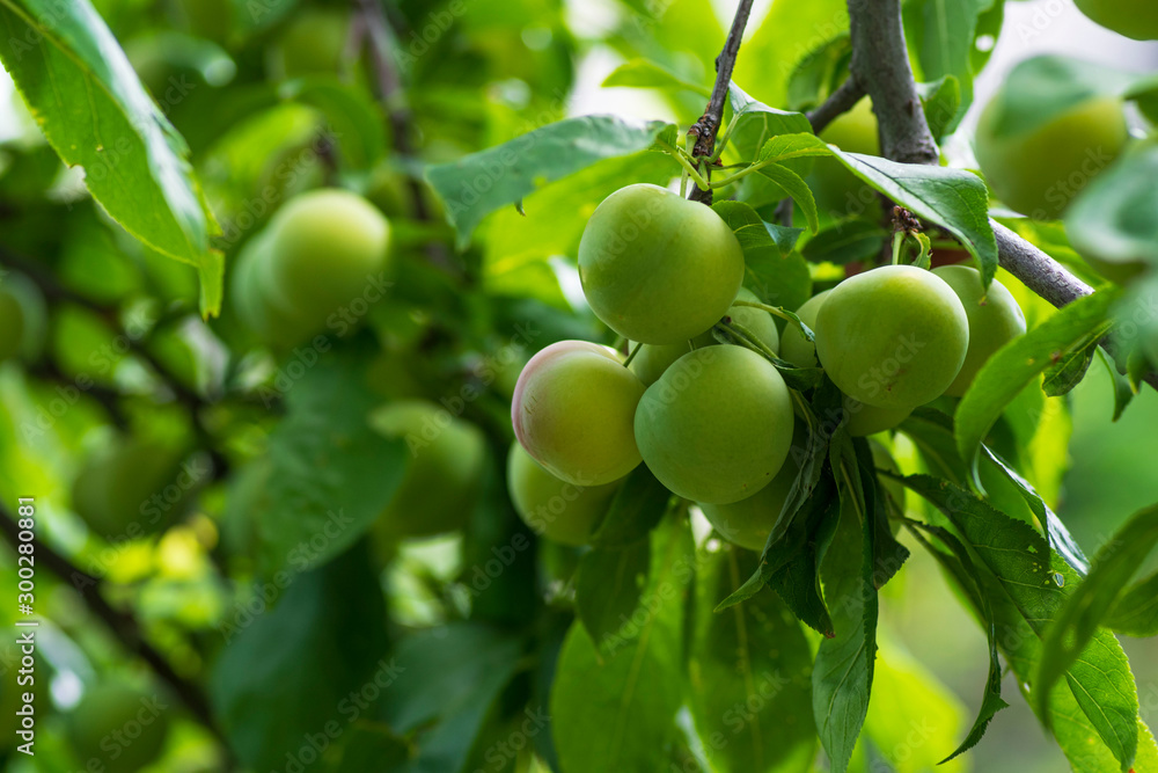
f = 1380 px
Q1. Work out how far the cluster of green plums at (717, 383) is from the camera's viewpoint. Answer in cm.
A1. about 31.3cm

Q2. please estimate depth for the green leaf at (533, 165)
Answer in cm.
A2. about 33.1cm

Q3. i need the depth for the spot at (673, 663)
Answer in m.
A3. about 0.431m

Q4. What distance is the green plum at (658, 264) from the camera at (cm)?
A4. about 30.7cm

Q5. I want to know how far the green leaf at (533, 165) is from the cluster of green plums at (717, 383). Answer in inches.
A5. about 2.7in

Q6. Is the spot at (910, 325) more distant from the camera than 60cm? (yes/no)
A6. no

